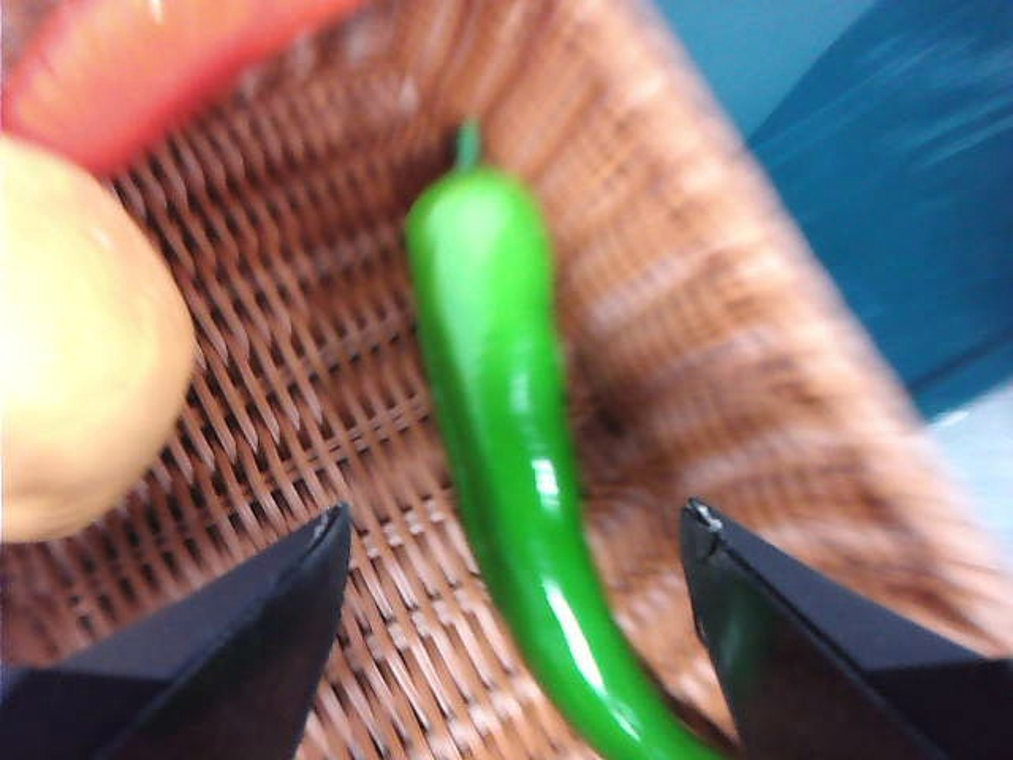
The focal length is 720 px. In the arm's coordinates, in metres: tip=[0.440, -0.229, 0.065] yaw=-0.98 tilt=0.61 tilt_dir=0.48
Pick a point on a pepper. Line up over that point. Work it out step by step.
Pepper: pixel (508, 458)
Spot straight below the gripper: (513, 528)
Offset right in the picture ≈ -0.001 m
Offset up in the picture ≈ 0.014 m
Picture right, in the arm's axes = (cos(yaw), sin(yaw)) = (cos(-0.98), sin(-0.98)) = (0.557, -0.830)
Picture up, in the arm's axes = (-sin(yaw), cos(yaw)) = (0.830, 0.557)
Move = offset right × picture right + offset up × picture up = -0.001 × (0.557, -0.830) + 0.014 × (0.830, 0.557) = (0.011, 0.009) m
New position = tip + move = (0.440, -0.229) + (0.011, 0.009) = (0.451, -0.220) m
Distance to move = √(0.011² + 0.009²) = 0.014 m
Lined up before moving (within 0.02 m)? 0.014 < 0.02, so yes
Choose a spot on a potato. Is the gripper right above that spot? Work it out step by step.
Potato: pixel (72, 349)
Spot straight below the gripper: (513, 528)
Offset right in the picture ≈ -0.075 m
Offset up in the picture ≈ 0.028 m
Picture right, in the arm's axes = (cos(yaw), sin(yaw)) = (cos(-0.98), sin(-0.98)) = (0.557, -0.830)
Picture up, in the arm's axes = (-sin(yaw), cos(yaw)) = (0.830, 0.557)
Move = offset right × picture right + offset up × picture up = -0.075 × (0.557, -0.830) + 0.028 × (0.830, 0.557) = (-0.019, 0.078) m
New position = tip + move = (0.440, -0.229) + (-0.019, 0.078) = (0.421, -0.151) m
Distance to move = √((-0.019)² + 0.078²) = 0.080 m
Lined up (within 0.02 m)? 0.080 ≥ 0.02, so no
